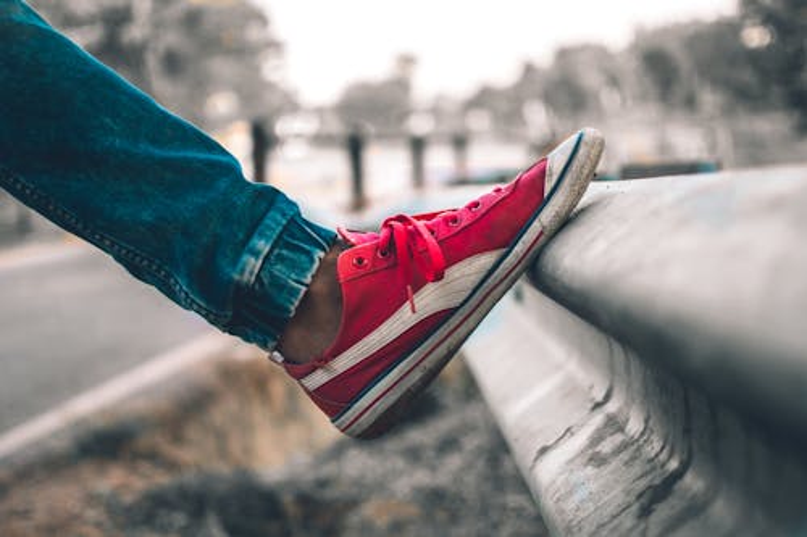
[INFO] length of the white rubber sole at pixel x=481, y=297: 28.1 cm
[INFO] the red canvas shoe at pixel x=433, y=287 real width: 11.9 cm
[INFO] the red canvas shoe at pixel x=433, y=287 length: 28.4 cm
